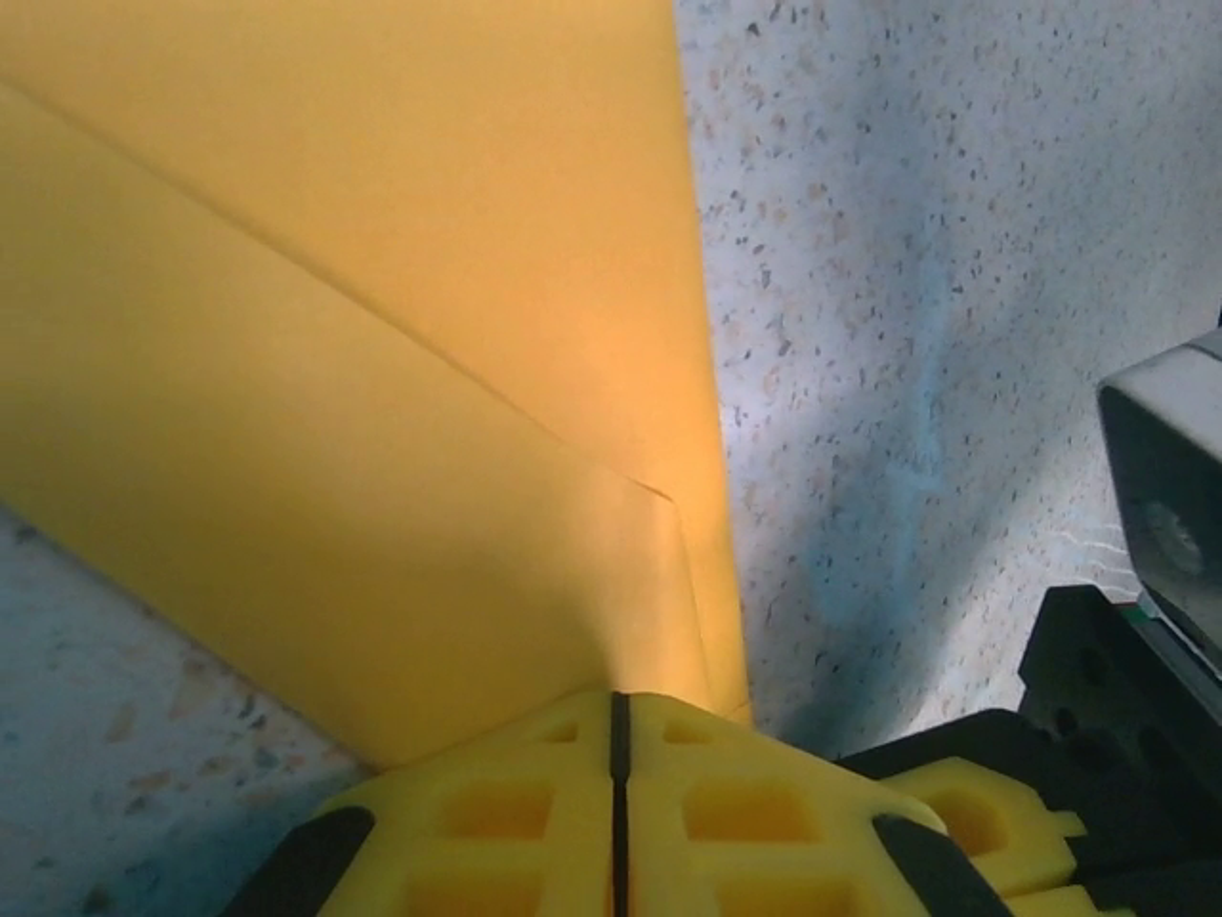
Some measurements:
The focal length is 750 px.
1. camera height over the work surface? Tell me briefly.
The camera is at 6 cm.
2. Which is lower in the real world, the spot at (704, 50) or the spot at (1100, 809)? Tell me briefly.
It's the spot at (704, 50).
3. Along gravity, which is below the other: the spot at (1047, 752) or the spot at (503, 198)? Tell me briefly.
It's the spot at (503, 198).
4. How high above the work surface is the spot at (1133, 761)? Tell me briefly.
It's 5 cm up.
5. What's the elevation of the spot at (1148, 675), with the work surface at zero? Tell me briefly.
Its height is 5 cm.
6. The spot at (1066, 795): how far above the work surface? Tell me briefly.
It's 4 cm up.
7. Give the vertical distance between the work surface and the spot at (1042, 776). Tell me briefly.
Its height is 4 cm.
